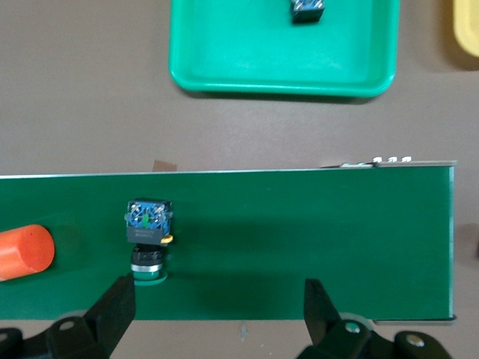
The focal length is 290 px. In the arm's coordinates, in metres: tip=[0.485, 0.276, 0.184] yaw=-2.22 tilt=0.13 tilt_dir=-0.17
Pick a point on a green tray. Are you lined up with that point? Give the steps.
Green tray: at (242, 46)
Going straight down, the gripper lands at: (236, 241)
Gap right in the image ≈ 0.005 m
Gap up in the image ≈ 0.221 m
Image right, in the arm's axes = (cos(yaw), sin(yaw)) = (cos(-2.22), sin(-2.22)) = (-0.605, -0.797)
Image up, in the arm's axes = (-sin(yaw), cos(yaw)) = (0.797, -0.605)
Move = gap right · image right + gap up · image up = 0.005 · (-0.605, -0.797) + 0.221 · (0.797, -0.605) = (0.173, -0.138) m
New position = tip + move = (0.485, 0.276) + (0.173, -0.138) = (0.658, 0.138) m
Distance to move = √(0.173² + (-0.138)²) = 0.221 m
Lined up (within 0.02 m)? 0.221 ≥ 0.02, so no
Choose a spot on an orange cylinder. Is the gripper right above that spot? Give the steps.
Orange cylinder: at (27, 248)
Going straight down, the gripper lands at: (236, 241)
Gap right in the image ≈ -0.200 m
Gap up in the image ≈ -0.003 m
Image right, in the arm's axes = (cos(yaw), sin(yaw)) = (cos(-2.22), sin(-2.22)) = (-0.605, -0.797)
Image up, in the arm's axes = (-sin(yaw), cos(yaw)) = (0.797, -0.605)
Move = gap right · image right + gap up · image up = -0.200 · (-0.605, -0.797) + (-0.003) · (0.797, -0.605) = (0.119, 0.161) m
New position = tip + move = (0.485, 0.276) + (0.119, 0.161) = (0.604, 0.437) m
Distance to move = √(0.119² + 0.161²) = 0.200 m
Lined up (within 0.02 m)? 0.200 ≥ 0.02, so no
